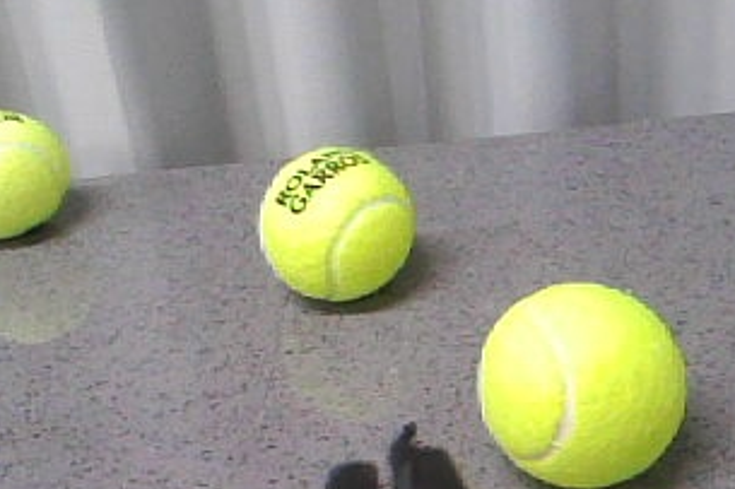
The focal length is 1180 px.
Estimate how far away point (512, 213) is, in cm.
58.8
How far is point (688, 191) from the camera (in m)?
0.587
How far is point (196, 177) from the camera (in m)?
0.679
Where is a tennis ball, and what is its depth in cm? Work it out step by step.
Position in the image: (579, 362)
Edge pixels: (478, 386), (685, 386)
Size in pixels = 685 − 478 = 207 px
Real size ≈ 6.6 cm
Depth = focal length × real size / size in pixels = 1180 × 6.6 / 207 = 37.6 cm
